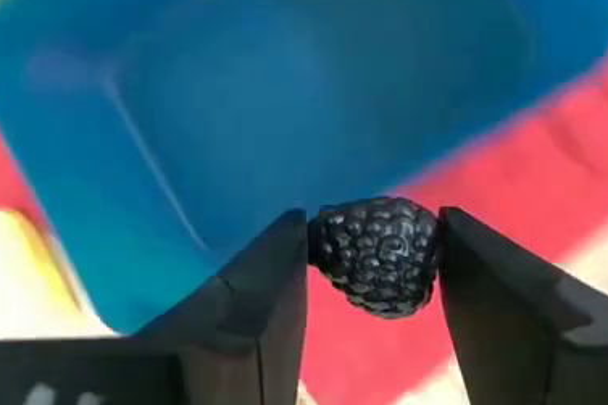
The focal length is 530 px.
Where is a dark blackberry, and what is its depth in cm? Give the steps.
Position in the image: (374, 246)
Opposite edges: (374, 199), (374, 313)
Apparent size = 313 - 199 = 114 px
True size ≈ 2.2 cm
Distance = focal length * true size / apparent size = 530 * 2.2 / 114 = 10.2 cm
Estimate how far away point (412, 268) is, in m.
0.097
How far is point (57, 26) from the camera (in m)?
0.199
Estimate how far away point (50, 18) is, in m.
0.193
